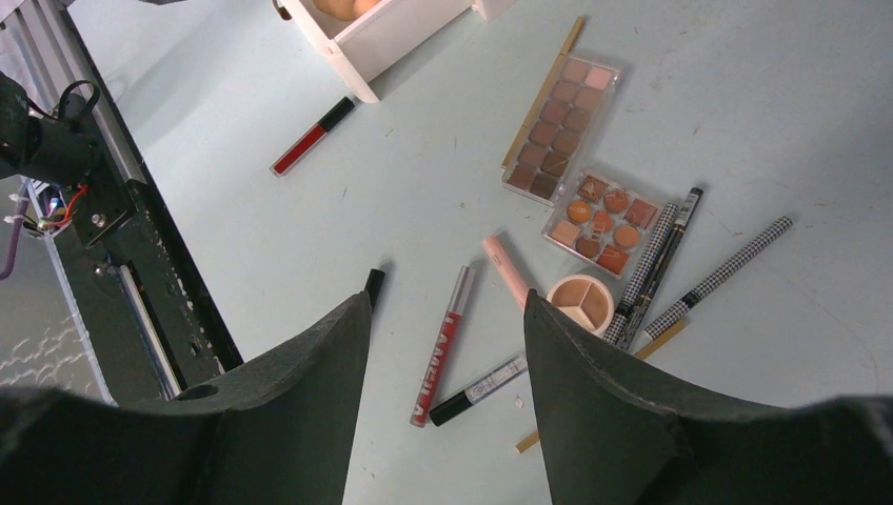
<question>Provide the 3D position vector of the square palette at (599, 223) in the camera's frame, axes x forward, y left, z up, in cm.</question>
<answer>[35.4, -11.7, 2.3]</answer>
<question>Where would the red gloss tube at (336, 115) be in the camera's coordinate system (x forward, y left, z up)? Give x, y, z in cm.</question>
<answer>[43.7, 11.0, 13.3]</answer>
